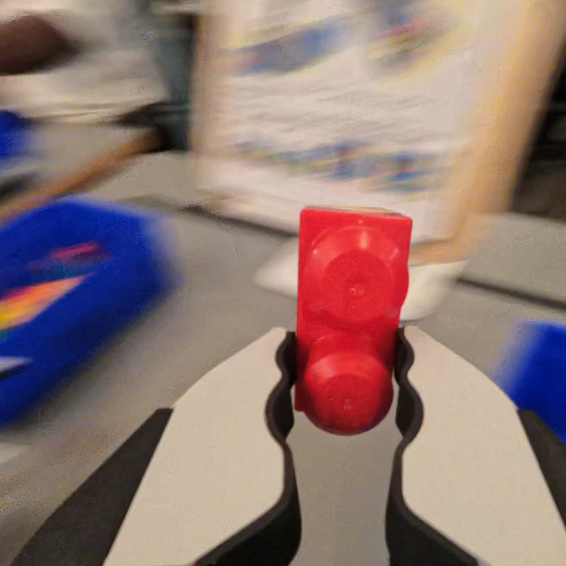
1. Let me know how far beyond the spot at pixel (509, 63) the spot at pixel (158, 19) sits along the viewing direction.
45 inches.
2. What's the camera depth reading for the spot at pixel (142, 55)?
59 inches.
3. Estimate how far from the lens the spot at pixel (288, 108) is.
19 inches.
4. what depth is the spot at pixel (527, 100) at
13 inches.
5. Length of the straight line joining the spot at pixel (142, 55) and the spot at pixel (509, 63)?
54 inches.
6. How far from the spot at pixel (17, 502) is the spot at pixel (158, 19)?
56 inches.
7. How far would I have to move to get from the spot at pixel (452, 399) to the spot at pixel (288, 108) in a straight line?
17 inches.
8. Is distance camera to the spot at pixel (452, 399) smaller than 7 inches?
Yes.
